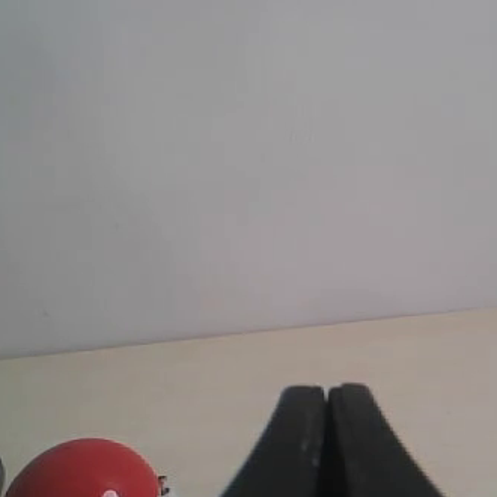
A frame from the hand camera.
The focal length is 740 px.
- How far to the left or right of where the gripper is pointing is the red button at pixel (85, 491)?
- Something like 0.128 m left.
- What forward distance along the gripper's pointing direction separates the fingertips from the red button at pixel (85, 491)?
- Around 0.238 m to go.
